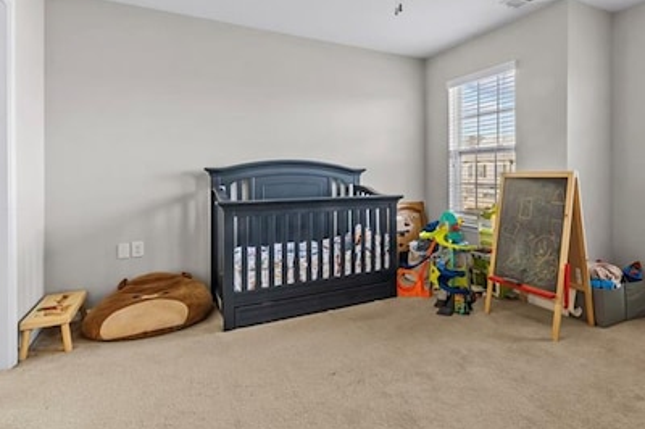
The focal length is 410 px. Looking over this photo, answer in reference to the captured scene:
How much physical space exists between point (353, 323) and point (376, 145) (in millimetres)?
2118

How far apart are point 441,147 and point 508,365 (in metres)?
2.72

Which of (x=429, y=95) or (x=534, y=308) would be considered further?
(x=429, y=95)

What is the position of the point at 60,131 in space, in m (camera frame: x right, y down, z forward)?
(-1.88, -0.63, 3.35)

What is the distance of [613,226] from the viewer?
3.08 m

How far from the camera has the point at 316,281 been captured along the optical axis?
3254 mm

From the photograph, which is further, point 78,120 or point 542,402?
point 78,120

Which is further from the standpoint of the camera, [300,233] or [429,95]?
[429,95]

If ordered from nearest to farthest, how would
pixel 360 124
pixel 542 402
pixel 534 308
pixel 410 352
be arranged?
pixel 542 402
pixel 410 352
pixel 534 308
pixel 360 124

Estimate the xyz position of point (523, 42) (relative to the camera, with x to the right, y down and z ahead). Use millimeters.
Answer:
(1729, -1476, 3223)

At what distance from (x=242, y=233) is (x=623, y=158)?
3009mm

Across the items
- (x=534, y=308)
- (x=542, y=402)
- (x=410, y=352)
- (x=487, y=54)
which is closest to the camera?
(x=542, y=402)

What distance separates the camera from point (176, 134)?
3.66 meters

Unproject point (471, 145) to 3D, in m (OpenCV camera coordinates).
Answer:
(1.55, -0.71, 4.03)

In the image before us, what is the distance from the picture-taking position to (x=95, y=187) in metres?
3.47

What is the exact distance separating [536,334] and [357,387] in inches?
51.4

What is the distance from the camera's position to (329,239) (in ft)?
10.8

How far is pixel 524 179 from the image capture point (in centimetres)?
296

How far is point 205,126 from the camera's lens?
12.3 ft

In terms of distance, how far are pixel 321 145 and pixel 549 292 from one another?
249 cm

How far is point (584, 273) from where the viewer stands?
2.63 metres

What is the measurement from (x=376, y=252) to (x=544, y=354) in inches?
59.5

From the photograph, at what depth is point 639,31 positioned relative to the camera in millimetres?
2760
